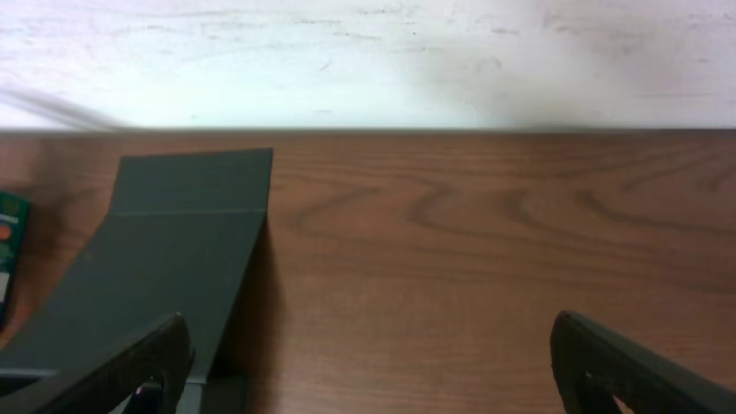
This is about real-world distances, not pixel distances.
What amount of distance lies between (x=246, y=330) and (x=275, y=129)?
9.26 inches

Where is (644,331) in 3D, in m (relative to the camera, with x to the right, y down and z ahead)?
(0.247, 0.112, 0.326)

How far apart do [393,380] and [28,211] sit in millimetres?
486

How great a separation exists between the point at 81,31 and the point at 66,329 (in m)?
0.281

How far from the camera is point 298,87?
0.392 m

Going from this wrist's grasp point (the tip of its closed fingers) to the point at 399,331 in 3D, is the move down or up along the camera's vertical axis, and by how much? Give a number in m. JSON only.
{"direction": "down", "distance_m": 0.086}

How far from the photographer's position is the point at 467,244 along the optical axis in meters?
0.373

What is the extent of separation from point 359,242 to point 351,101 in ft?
0.495

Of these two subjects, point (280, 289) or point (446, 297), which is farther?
point (280, 289)

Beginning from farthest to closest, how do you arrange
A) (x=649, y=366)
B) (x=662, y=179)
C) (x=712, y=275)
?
(x=662, y=179) → (x=712, y=275) → (x=649, y=366)

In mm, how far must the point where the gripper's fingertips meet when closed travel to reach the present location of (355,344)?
281

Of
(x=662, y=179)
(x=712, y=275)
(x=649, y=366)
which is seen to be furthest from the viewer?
(x=662, y=179)

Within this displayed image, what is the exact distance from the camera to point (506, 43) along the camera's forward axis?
0.305m

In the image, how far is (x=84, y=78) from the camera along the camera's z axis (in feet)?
1.361

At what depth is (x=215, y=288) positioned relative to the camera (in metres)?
0.361

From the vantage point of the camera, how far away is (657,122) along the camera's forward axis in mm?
380

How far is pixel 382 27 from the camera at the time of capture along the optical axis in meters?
0.305

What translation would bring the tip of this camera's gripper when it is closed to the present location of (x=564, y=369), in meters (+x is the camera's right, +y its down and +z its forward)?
(0.048, 0.005, -0.006)

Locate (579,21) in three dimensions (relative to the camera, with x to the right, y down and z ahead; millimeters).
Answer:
(161, -138, 277)

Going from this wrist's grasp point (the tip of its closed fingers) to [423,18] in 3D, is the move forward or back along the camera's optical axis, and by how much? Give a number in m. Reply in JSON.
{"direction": "forward", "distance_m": 0.197}

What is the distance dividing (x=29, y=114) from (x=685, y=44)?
0.733 meters

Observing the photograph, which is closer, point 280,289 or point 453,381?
point 453,381

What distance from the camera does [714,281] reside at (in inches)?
13.03

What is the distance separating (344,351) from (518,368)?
0.520ft

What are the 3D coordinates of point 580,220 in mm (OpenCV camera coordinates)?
(212, 15, 365)

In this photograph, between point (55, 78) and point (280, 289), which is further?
point (55, 78)

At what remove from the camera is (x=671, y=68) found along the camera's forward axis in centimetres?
31.1
